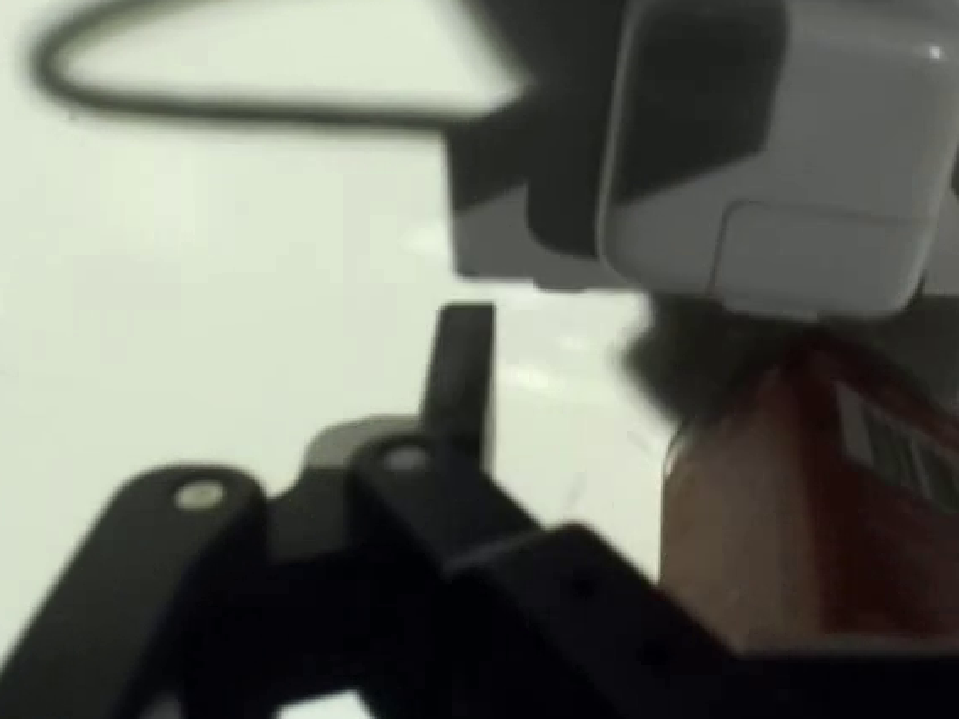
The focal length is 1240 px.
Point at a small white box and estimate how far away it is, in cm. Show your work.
Position in the image: (787, 119)
Edge pixels: (610, 112), (957, 159)
Apparent size = √((957 - 610)² + (159 - 112)²) = 350 px
Actual size ≈ 4.5 cm
Depth = focal length · actual size / apparent size = 1240 · 4.5 / 350 = 15.9 cm
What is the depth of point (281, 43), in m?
0.193
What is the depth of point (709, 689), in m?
0.083
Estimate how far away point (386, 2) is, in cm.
18.8
